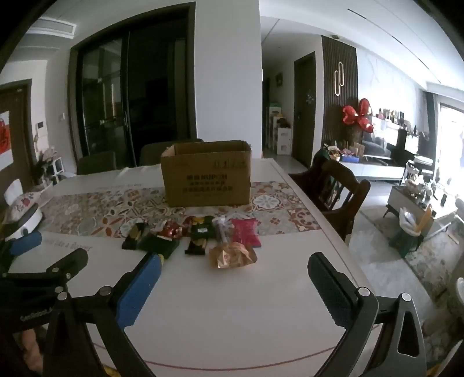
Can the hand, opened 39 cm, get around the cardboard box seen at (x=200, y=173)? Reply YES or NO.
YES
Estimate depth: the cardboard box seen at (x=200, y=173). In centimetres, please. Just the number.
43.8
